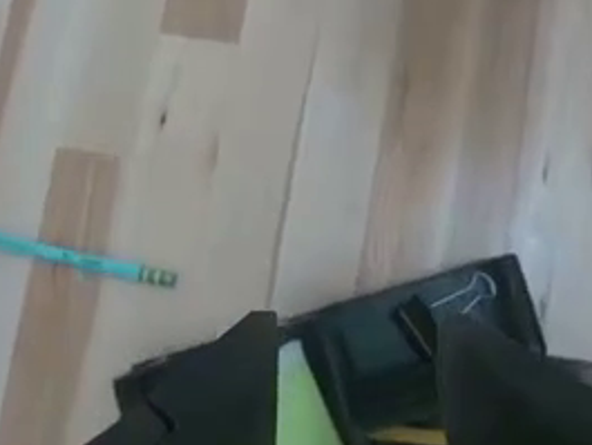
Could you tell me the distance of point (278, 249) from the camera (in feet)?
1.31

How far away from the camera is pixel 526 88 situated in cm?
40.9

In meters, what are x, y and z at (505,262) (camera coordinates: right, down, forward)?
(0.108, 0.021, 0.375)

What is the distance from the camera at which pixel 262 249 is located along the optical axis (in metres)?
0.40

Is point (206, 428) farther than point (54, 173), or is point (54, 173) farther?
point (54, 173)

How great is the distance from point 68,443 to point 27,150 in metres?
0.16

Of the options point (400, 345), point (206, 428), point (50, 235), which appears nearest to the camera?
point (206, 428)

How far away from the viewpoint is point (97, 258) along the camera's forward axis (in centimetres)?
39.7

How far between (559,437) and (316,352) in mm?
311

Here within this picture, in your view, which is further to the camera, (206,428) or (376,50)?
(376,50)

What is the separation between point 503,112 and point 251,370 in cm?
35.5

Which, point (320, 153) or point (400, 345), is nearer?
point (400, 345)

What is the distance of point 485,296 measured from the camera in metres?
0.38

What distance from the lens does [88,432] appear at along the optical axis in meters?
0.39

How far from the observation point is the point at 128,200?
1.325ft

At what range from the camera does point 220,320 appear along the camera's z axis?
39.7 centimetres

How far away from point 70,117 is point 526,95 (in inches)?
10.13

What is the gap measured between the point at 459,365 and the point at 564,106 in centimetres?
35.0

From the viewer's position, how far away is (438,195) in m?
0.40

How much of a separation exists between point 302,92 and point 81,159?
0.426 feet

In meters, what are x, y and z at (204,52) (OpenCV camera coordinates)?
(-0.052, -0.097, 0.412)

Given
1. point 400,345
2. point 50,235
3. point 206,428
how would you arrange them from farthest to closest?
1. point 50,235
2. point 400,345
3. point 206,428

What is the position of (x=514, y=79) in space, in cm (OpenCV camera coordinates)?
(12.3, -8.1, 41.0)
